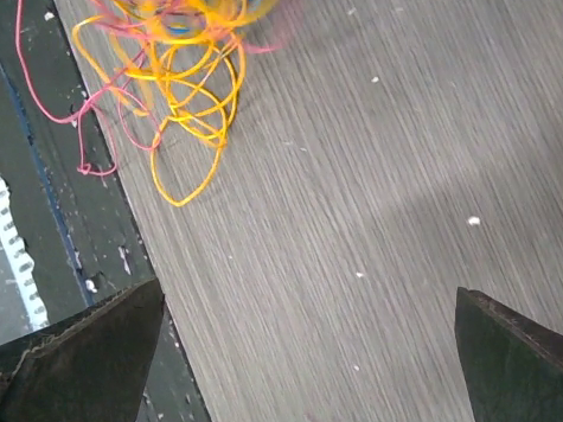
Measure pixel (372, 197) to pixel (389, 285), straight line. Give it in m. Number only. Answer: 0.044
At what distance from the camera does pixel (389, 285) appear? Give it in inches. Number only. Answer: 9.8
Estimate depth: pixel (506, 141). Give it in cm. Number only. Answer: 21.8
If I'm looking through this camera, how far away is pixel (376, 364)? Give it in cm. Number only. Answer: 25.6
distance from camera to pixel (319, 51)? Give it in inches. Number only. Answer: 10.1
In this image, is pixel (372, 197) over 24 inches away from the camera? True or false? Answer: False.
